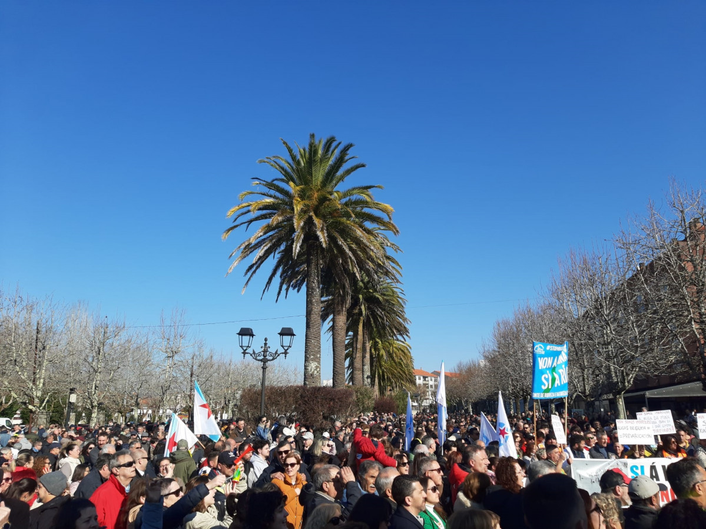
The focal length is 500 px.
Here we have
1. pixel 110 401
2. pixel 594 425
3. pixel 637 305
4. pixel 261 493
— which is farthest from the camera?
pixel 110 401

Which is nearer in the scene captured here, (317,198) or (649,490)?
(649,490)

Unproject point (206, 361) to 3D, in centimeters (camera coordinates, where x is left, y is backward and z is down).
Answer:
(1564, -5366, 1044)

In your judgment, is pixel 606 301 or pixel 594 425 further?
pixel 606 301

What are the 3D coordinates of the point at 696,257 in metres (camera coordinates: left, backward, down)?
(-13.87, -20.20, -0.30)

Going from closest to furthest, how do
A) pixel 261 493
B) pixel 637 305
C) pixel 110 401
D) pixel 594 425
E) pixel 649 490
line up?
pixel 261 493 < pixel 649 490 < pixel 594 425 < pixel 637 305 < pixel 110 401

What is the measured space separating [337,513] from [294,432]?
26.2ft

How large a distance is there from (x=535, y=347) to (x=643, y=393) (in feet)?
99.5

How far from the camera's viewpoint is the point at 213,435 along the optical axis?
10.8 meters

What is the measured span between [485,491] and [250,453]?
14.8 ft

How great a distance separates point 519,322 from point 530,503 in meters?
44.3

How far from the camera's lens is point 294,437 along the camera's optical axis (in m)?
10.7

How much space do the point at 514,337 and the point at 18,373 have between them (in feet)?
125

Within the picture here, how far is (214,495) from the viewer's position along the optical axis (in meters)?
5.02

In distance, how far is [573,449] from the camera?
33.9 ft

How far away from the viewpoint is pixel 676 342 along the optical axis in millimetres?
24641

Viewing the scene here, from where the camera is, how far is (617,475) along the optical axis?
508 cm

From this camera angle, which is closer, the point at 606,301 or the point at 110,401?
the point at 606,301

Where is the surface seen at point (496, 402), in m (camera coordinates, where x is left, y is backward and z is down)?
(-15.76, -55.16, 15.21)

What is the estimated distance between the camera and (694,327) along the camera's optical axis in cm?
1941

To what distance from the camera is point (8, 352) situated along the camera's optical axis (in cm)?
3397

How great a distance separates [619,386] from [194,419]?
22486 millimetres

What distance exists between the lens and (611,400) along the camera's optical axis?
38.8 meters
